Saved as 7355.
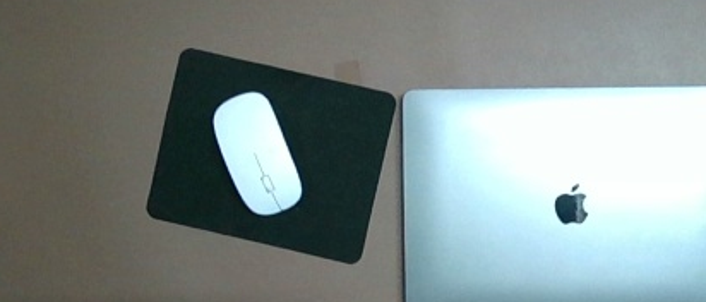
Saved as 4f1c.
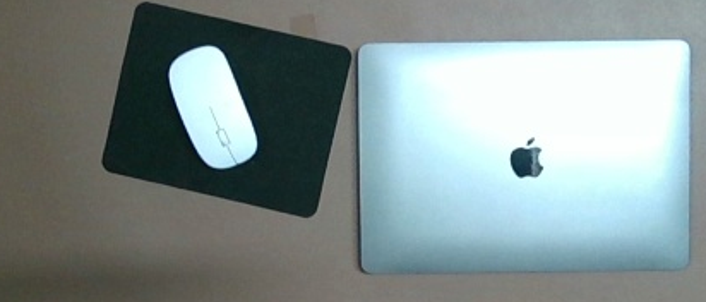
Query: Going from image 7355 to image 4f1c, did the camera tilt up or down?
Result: down
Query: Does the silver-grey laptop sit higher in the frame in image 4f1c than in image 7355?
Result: yes
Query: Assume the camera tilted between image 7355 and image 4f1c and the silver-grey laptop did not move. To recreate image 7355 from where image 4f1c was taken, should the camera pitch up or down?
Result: up
